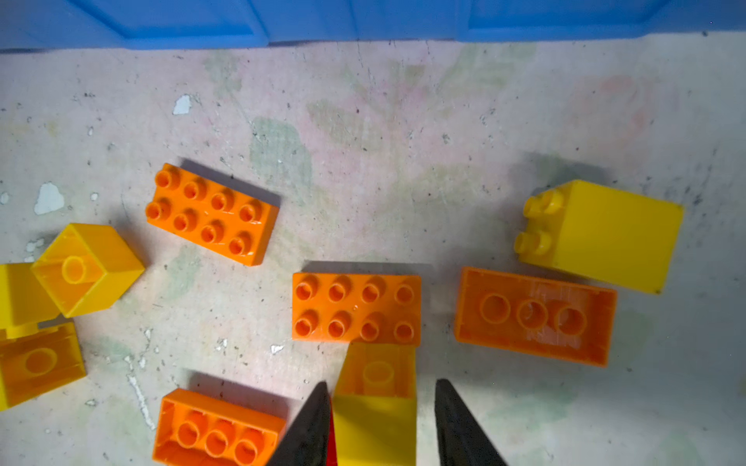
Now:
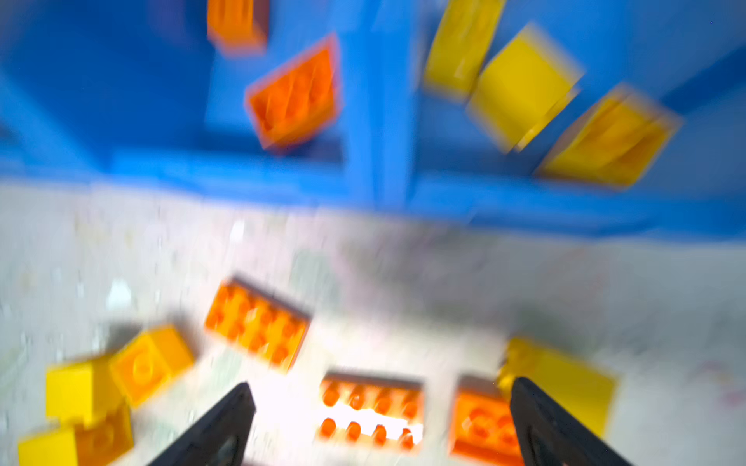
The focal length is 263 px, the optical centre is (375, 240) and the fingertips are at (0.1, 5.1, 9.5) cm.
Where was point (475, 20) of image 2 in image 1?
out of view
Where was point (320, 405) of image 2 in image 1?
[294, 301]
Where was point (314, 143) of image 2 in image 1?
out of view
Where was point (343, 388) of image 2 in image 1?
[321, 279]
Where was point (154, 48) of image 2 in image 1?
out of view
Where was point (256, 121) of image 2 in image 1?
out of view
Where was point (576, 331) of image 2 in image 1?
[616, 181]
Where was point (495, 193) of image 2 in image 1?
out of view
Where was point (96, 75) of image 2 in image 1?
out of view
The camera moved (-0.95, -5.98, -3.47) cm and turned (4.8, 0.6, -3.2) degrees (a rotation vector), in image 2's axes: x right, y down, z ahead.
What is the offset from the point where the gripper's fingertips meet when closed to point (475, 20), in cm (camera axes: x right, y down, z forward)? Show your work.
Same point in image 1: out of view, so can't triangulate
Depth ≈ 15.6 cm
Right of the camera ≈ 6.0 cm
Down from the camera ≈ -12.2 cm
From the fingertips = (right, down, depth) - fingertips = (6.0, -12.2, 15.6) - (0.1, 5.1, 9.5) = (5.9, -17.3, 6.1) cm
Between the fingers? no
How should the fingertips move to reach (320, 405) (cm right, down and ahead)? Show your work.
Same point in image 1: (294, 301)
Lens distortion: small, but non-square pixels can throw off triangulation
Depth ≈ 16.6 cm
Right of the camera ≈ -3.5 cm
Down from the camera ≈ 9.8 cm
From the fingertips = (right, down, depth) - fingertips = (-3.5, 9.8, 16.6) - (0.1, 5.1, 9.5) = (-3.6, 4.7, 7.1) cm
Between the fingers? no
